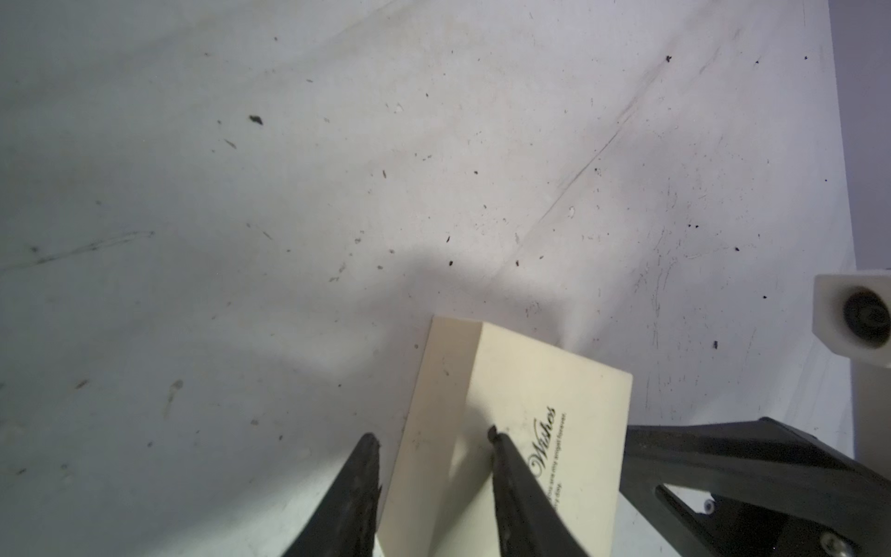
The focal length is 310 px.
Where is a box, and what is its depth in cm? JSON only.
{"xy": [493, 378], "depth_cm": 9.8}
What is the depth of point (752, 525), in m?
0.136
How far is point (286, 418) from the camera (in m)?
0.103
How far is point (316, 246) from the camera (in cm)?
10.8
